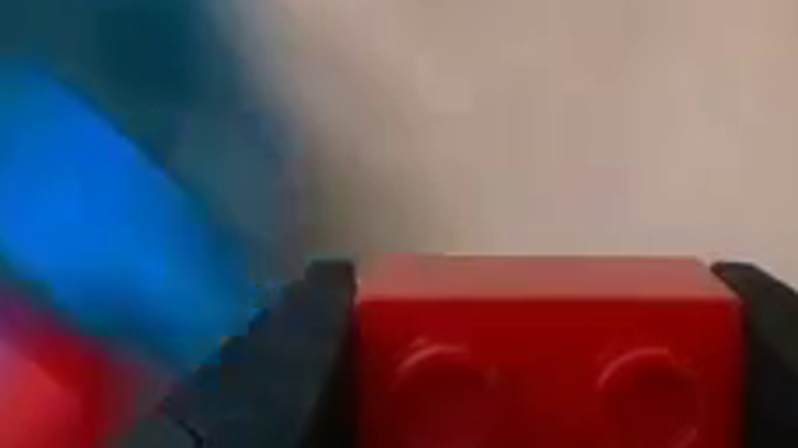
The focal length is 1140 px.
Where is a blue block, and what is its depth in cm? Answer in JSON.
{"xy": [61, 194], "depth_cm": 22.6}
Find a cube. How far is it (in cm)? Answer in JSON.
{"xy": [544, 365], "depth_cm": 8.8}
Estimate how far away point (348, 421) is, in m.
0.084
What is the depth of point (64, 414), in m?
0.214
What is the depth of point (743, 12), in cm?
24.3
